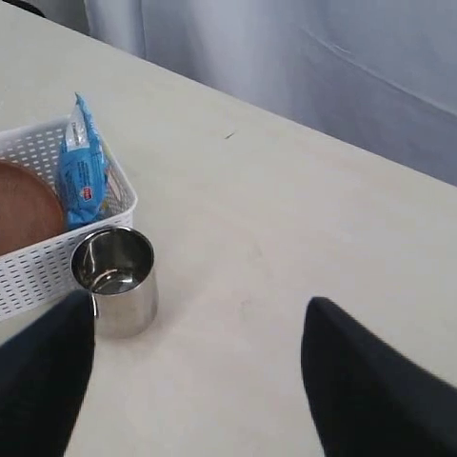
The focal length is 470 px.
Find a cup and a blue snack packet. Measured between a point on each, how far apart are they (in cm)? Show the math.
Cup: at (112, 262), depth ≈ 40.9 cm
Blue snack packet: at (83, 161), depth ≈ 40.0 cm
Difference across the image ≈ 9.0 cm
Depth difference = 40.9 - 40.0 = 0.9 cm
Total distance = √(difference across the image² + depth difference²) = √(9.0² + 0.9²) = 9.0 cm
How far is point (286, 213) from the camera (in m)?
0.506
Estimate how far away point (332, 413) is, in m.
0.098
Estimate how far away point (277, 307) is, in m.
0.432
